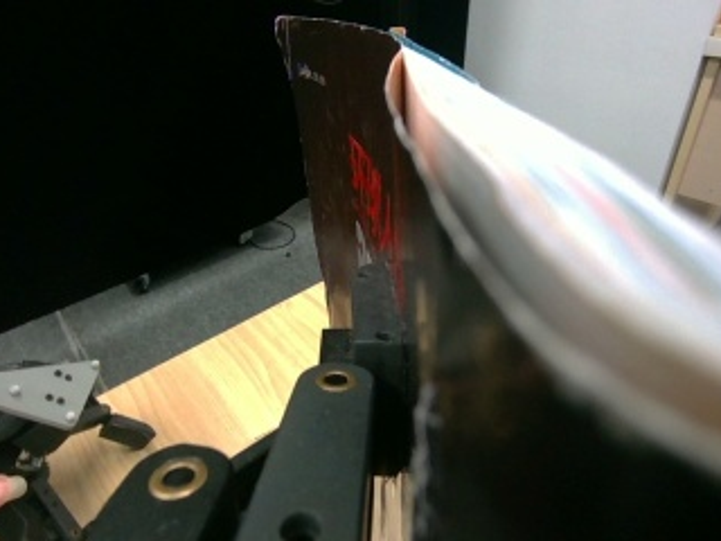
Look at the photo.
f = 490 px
I need to know if the surface at (50, 346) is closer than 2 ft to the camera.
Nope

Please tell me the depth of the surface at (230, 325) as seen from the camera. Report lengths in feet. Round it.
That's 5 ft.

Let me know the depth of the surface at (50, 222). Report lengths in feet. Round it.
I'd say 4 ft.

